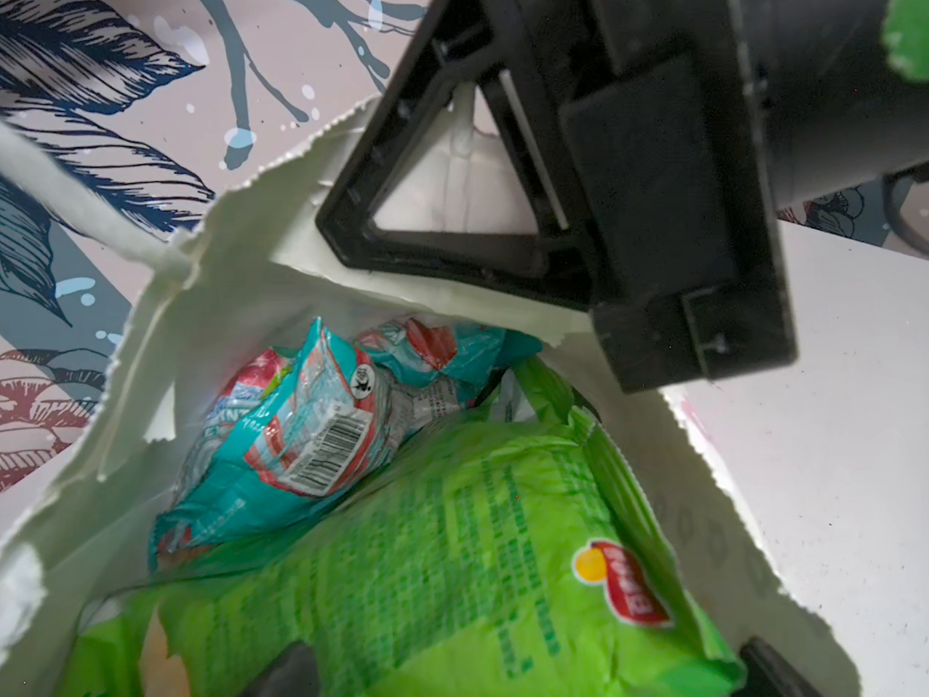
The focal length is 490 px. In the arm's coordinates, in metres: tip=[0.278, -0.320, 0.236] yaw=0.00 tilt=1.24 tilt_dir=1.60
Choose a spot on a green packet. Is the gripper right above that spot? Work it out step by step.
Green packet: at (489, 604)
Spot straight below the gripper: (522, 659)
Offset right in the picture ~ -0.007 m
Offset up in the picture ~ 0.009 m
Picture right, in the arm's axes = (cos(yaw), sin(yaw)) = (cos(0.00), sin(0.00)) = (1.000, 0.000)
Picture up, in the arm's axes = (-sin(yaw), cos(yaw)) = (0.000, 1.000)
Move = offset right * picture right + offset up * picture up = -0.007 * (1.000, 0.000) + 0.009 * (0.000, 1.000) = (-0.007, 0.009) m
Target = tip + move = (0.278, -0.320) + (-0.007, 0.009) = (0.271, -0.311) m
Length of the move = sqrt((-0.007)**2 + 0.009**2) = 0.011 m
Lined up (within 0.02 m)? 0.011 < 0.02, so yes
